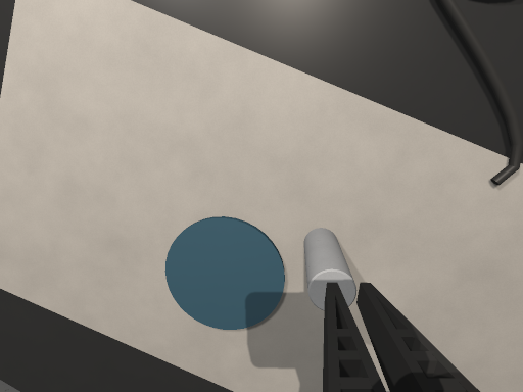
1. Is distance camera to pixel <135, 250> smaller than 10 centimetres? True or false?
False
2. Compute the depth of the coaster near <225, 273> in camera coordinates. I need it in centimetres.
The camera is 20.7 centimetres from the coaster near <225, 273>.
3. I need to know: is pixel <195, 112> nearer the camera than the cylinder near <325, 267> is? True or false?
False
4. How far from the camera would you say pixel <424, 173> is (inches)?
Close to 7.1 inches.
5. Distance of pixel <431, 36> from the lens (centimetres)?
The camera is 16.6 centimetres from pixel <431, 36>.
